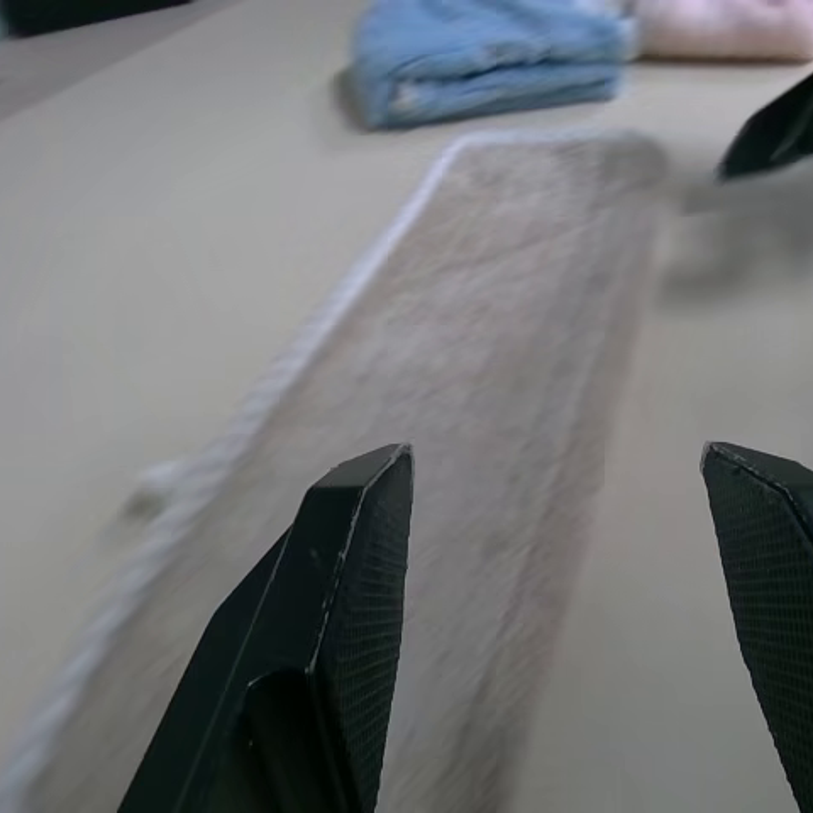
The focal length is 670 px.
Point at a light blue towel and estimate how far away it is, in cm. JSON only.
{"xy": [434, 60], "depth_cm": 37.5}
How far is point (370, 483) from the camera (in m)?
0.082
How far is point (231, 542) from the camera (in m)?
0.185
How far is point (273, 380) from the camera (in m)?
0.234
